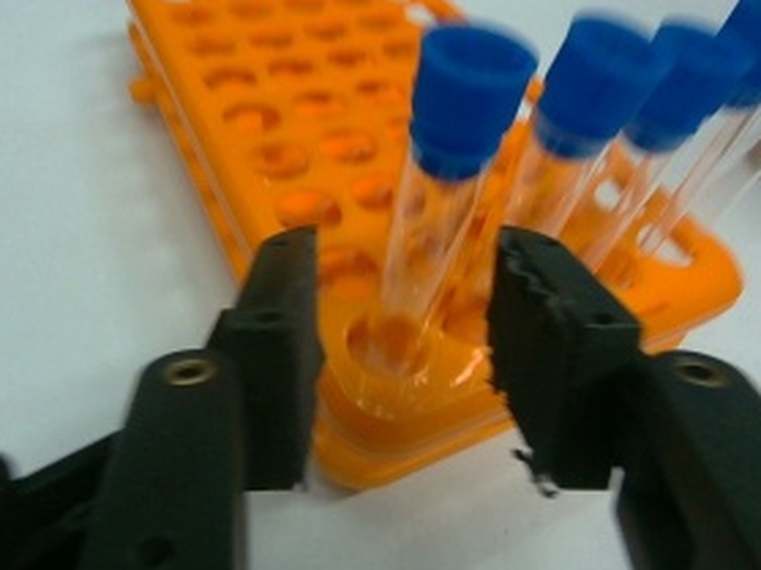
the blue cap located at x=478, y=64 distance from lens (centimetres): 7
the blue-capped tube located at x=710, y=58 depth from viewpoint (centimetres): 10
